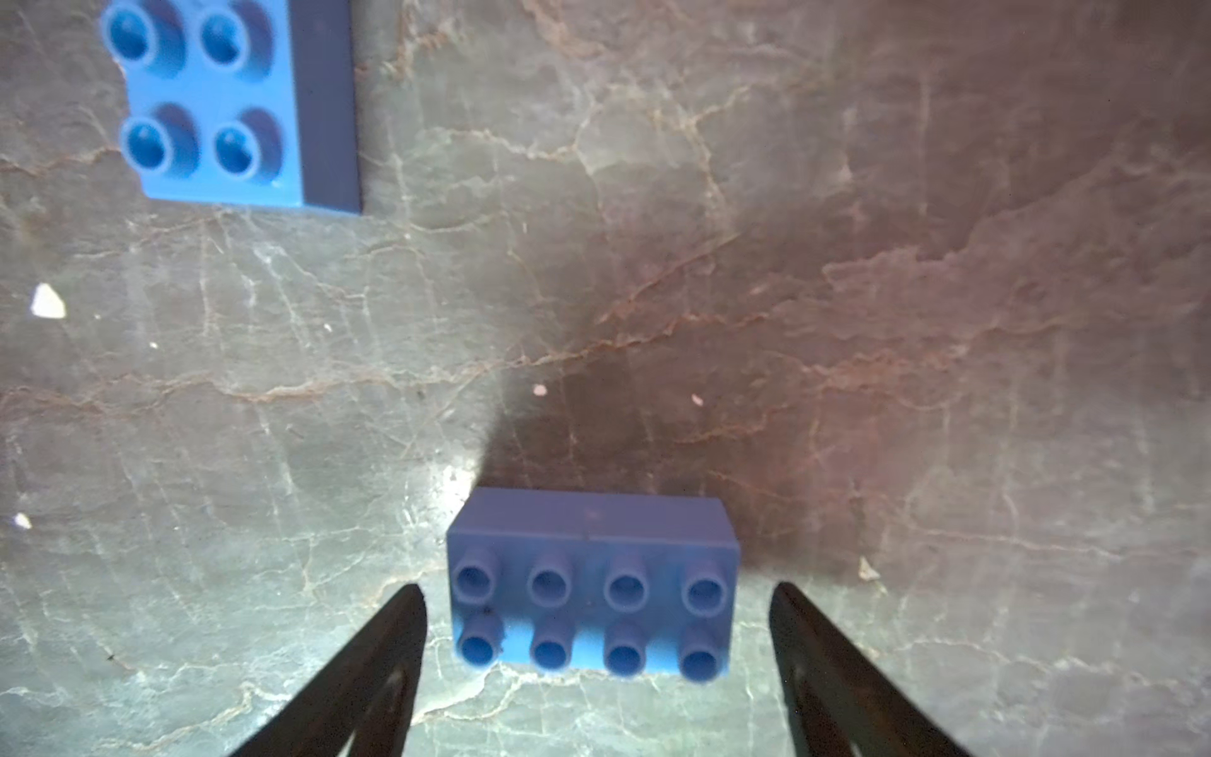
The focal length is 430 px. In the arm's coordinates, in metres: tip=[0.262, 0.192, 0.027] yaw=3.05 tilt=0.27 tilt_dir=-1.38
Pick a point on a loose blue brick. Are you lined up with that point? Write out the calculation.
Loose blue brick: at (590, 576)
Going straight down, the gripper lands at: (600, 612)
Gap right in the picture ~ -0.002 m
Gap up in the picture ~ 0.011 m
Picture right, in the arm's axes = (cos(yaw), sin(yaw)) = (cos(3.05), sin(3.05)) = (-0.996, 0.091)
Picture up, in the arm's axes = (-sin(yaw), cos(yaw)) = (-0.091, -0.996)
Move = gap right * picture right + gap up * picture up = -0.002 * (-0.996, 0.091) + 0.011 * (-0.091, -0.996) = (0.001, -0.011) m
New position = tip + move = (0.262, 0.192) + (0.001, -0.011) = (0.263, 0.181) m
Distance to move = sqrt(0.001**2 + (-0.011)**2) = 0.011 m
Lined up (within 0.02 m)? 0.011 < 0.02, so yes
